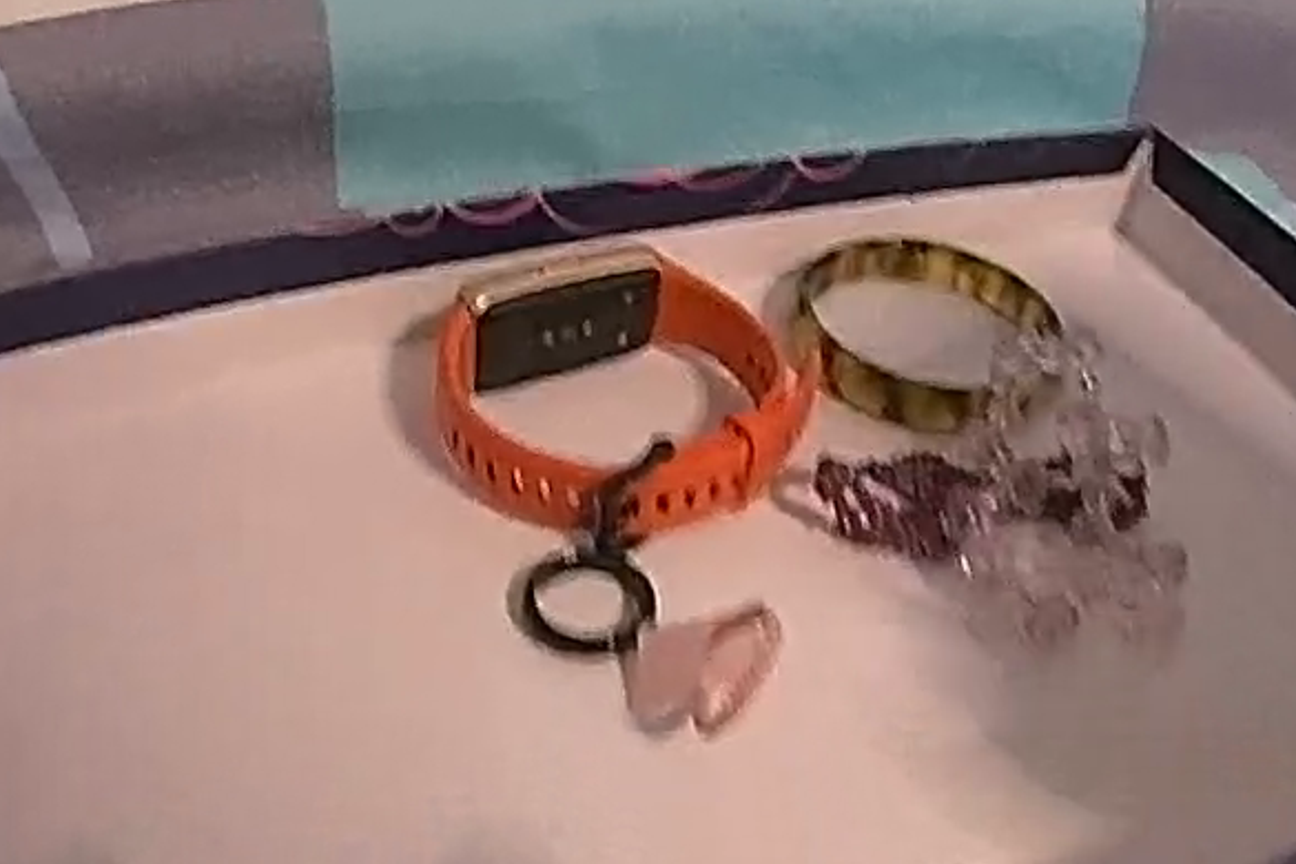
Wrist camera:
Would the orange watch near column 612, row 300 make it through a 20 cm-wide passage? -> yes
Which is the closer of the two, the white tray near column 231, row 650 or the orange watch near column 612, row 300? -> The white tray is the nearer one.
